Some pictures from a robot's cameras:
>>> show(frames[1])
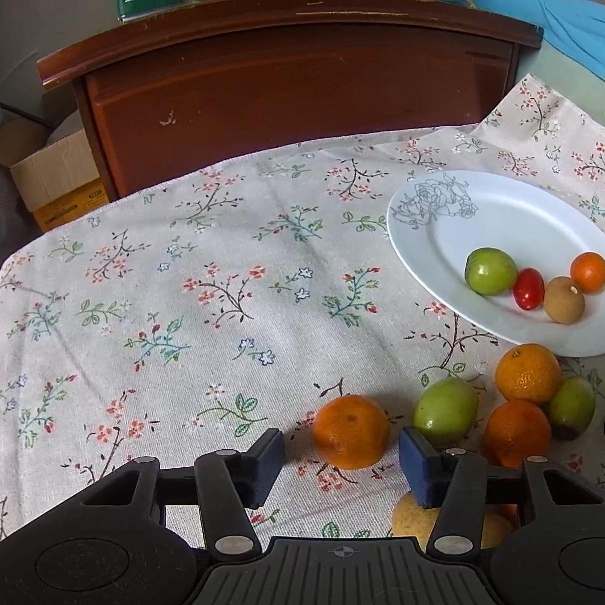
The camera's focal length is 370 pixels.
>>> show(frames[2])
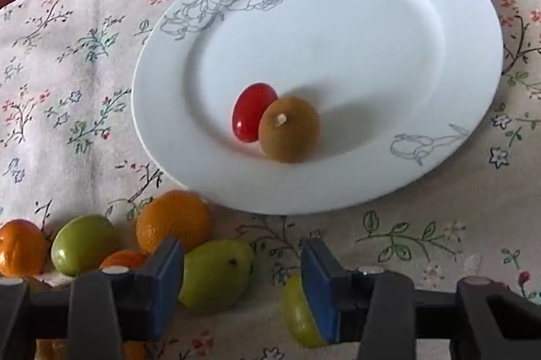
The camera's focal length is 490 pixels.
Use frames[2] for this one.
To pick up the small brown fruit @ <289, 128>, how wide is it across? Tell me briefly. Around 2.7 cm, I'd say.
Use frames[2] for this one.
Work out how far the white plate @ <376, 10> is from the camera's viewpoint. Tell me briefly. Approximately 26.2 cm.
